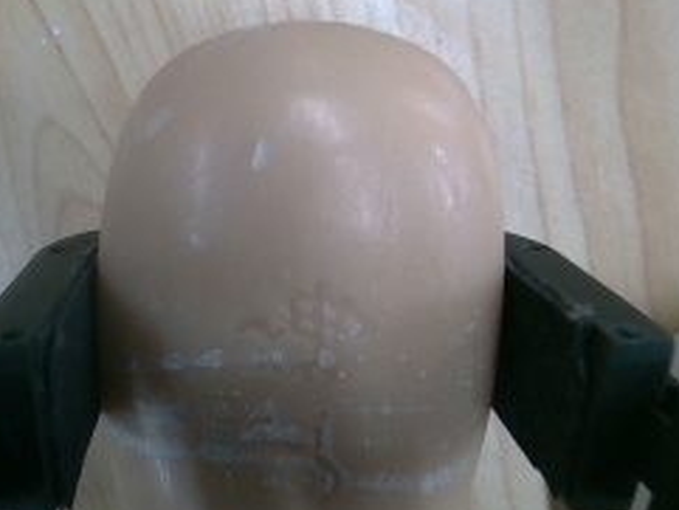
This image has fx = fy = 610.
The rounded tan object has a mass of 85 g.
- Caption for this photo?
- Scuffed tan object in a black gripper
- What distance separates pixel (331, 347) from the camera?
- 71 mm
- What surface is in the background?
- Light wood with visible grain
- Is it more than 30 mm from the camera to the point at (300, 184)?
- Yes
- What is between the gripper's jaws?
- A smooth, rounded tan object with whitish scuffs is between the two black jaws.
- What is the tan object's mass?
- The tan object's mass is 85 g.
